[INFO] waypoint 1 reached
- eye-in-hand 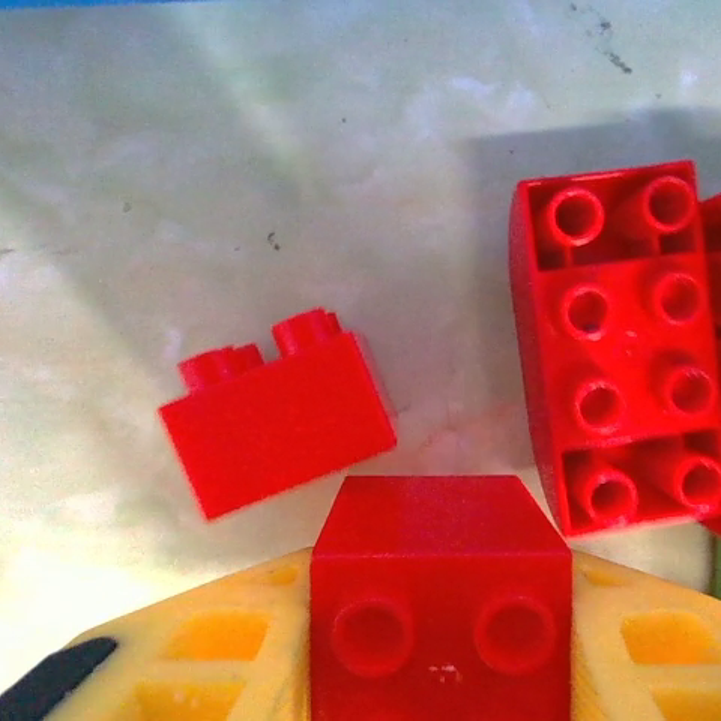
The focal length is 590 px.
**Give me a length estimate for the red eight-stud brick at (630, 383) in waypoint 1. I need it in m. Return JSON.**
{"value_m": 0.062}

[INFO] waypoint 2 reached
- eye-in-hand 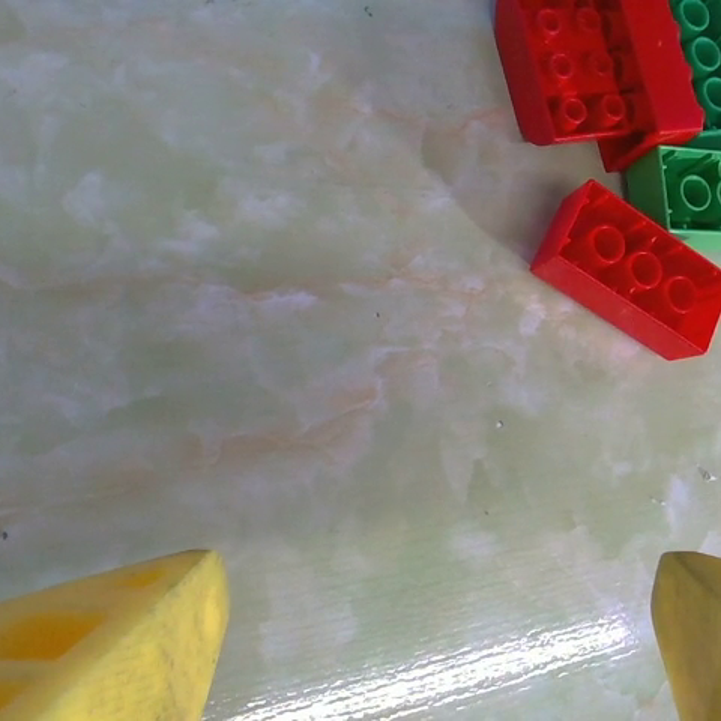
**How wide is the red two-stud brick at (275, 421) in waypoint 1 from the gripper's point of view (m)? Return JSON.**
{"value_m": 0.032}

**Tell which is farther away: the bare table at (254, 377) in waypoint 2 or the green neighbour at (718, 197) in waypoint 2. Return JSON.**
{"value": "green neighbour"}

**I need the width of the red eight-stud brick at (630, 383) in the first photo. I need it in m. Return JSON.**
{"value_m": 0.034}

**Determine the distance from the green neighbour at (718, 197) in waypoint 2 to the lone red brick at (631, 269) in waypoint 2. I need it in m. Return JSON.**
{"value_m": 0.045}

